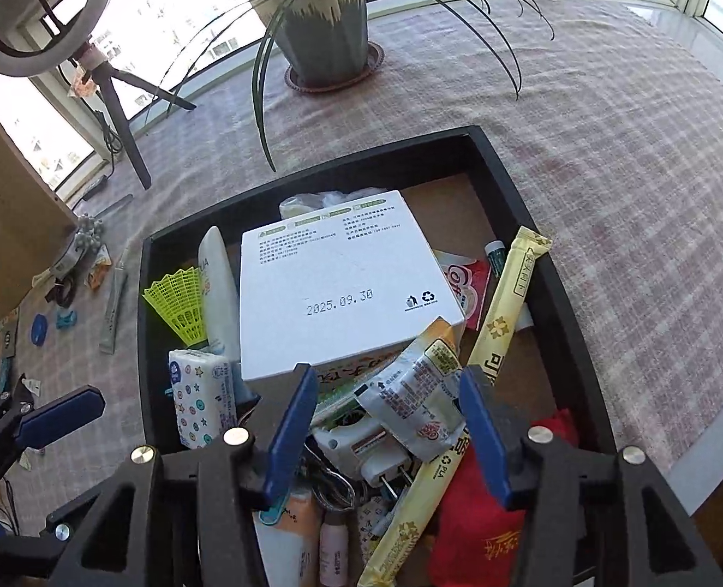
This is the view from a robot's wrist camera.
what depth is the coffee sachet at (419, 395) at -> 15.5 cm
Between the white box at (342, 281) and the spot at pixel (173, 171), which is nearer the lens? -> The white box at (342, 281)
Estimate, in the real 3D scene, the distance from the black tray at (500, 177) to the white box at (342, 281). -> 13.9 cm
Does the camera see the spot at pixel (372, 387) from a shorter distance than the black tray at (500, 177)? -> Yes
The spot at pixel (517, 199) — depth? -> 21.2 cm
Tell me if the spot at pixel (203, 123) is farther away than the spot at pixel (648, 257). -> Yes
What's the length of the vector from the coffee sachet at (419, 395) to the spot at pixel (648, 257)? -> 25.3 cm
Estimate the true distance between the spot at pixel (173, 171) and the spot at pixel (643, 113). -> 62.3 cm
